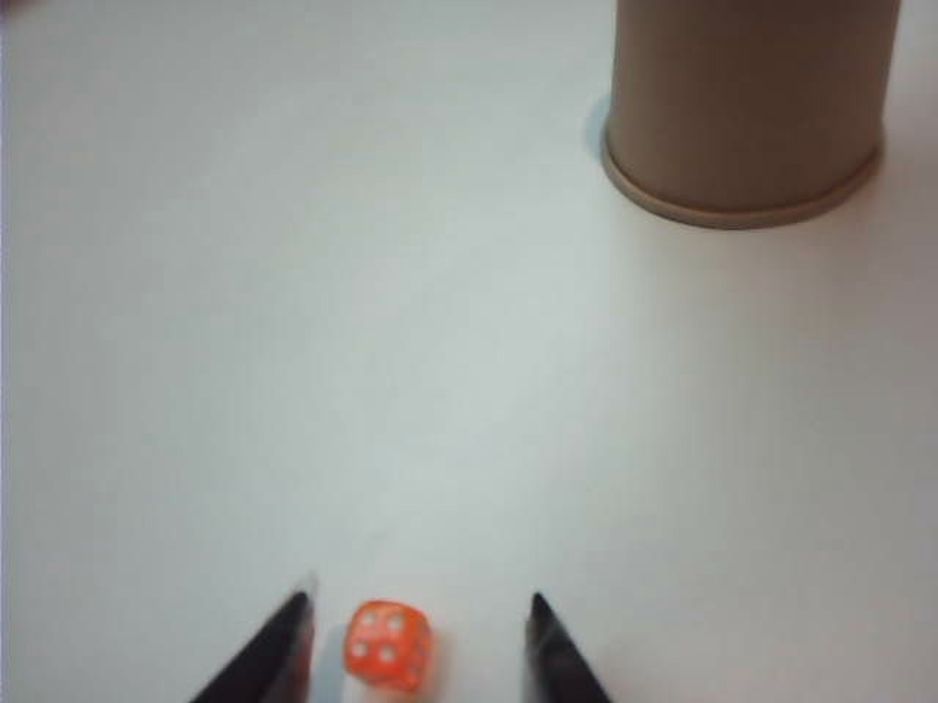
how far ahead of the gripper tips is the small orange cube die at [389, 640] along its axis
0.008 m

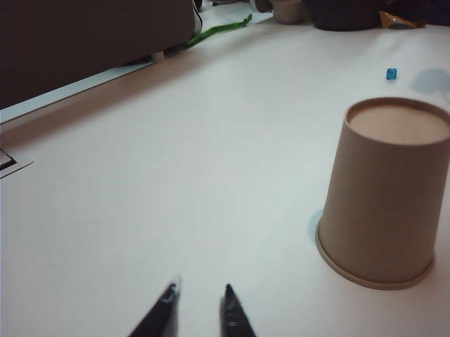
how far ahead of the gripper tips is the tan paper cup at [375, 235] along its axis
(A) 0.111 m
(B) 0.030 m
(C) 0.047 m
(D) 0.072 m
(D)

